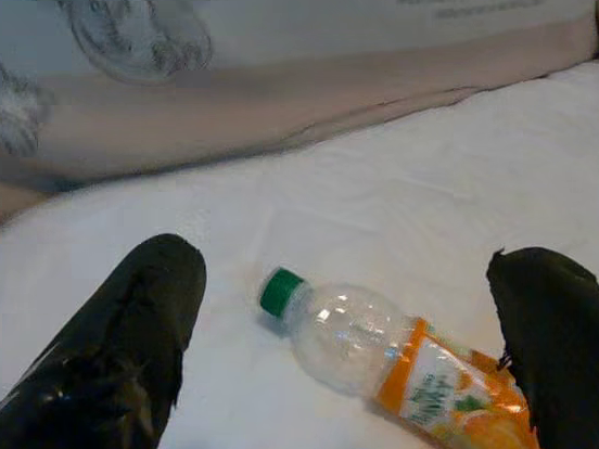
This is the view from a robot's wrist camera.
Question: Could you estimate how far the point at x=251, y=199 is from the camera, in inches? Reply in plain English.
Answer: 14.4 inches.

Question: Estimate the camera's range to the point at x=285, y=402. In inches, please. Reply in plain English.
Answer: Roughly 9.9 inches from the viewpoint.

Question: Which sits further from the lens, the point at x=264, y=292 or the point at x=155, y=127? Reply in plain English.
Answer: The point at x=155, y=127 is more distant.

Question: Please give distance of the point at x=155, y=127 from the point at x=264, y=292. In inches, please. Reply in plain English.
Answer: Best guess: 7.1 inches.

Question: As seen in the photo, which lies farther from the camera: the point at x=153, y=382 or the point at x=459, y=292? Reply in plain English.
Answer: I'd go with the point at x=459, y=292.

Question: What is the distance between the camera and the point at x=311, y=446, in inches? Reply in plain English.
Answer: 9.4 inches or so.

